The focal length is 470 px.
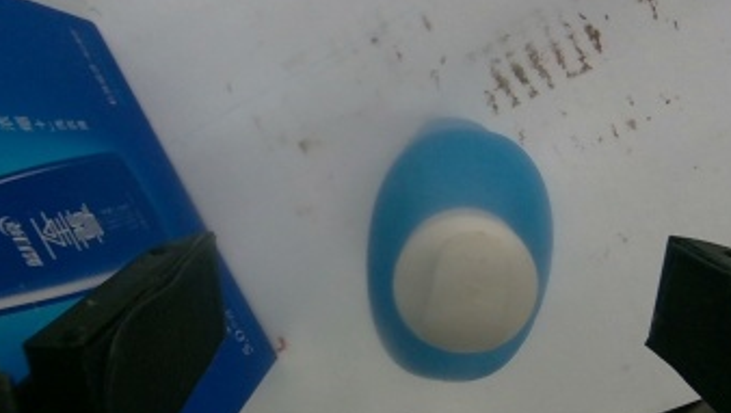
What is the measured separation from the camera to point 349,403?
319 mm

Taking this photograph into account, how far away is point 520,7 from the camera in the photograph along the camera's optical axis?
0.262m

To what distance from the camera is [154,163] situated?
28.9 cm

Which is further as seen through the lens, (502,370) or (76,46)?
(502,370)

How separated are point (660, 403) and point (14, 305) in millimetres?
352

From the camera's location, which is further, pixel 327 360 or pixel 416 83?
pixel 327 360

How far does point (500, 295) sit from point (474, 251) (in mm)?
11

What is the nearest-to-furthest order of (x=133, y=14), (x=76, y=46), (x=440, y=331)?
1. (x=440, y=331)
2. (x=76, y=46)
3. (x=133, y=14)

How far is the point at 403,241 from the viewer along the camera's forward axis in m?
0.109

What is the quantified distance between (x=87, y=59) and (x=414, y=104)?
18.8cm

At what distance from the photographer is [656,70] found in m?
0.258

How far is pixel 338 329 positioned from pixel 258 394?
3.04 inches

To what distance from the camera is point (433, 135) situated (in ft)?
0.908

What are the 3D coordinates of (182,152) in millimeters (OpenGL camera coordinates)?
(-116, 34, -304)

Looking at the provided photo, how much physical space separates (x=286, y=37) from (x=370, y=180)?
99 millimetres

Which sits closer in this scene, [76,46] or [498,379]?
[76,46]

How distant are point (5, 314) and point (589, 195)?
0.284m

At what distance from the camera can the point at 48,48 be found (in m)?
0.247

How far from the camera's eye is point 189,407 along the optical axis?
226 mm

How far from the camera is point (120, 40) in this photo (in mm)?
297

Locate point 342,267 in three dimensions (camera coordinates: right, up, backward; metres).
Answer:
(-0.014, -0.039, -0.303)

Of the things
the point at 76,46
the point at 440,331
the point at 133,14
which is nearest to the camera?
the point at 440,331

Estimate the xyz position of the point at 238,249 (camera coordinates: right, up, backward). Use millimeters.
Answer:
(-83, -29, -310)
